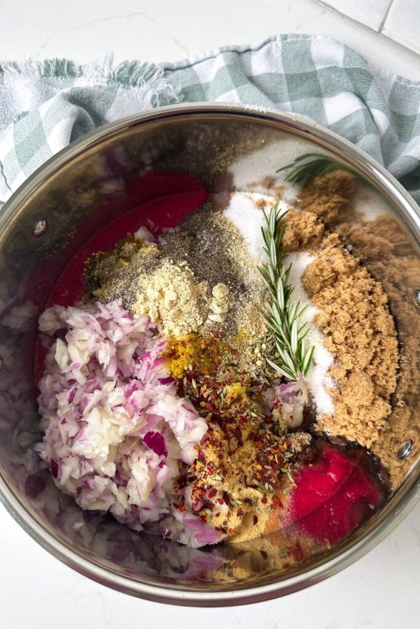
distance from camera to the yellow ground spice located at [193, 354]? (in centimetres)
Approximately 38.4 cm.
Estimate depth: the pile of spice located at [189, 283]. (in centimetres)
The camera is 39.4 cm from the pile of spice located at [189, 283].
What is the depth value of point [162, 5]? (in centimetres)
About 45.3 cm.
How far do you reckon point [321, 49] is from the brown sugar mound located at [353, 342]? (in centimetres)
My estimate is 16.8 cm.
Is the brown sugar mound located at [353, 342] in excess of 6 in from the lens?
Yep.
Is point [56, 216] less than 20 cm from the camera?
Nope.
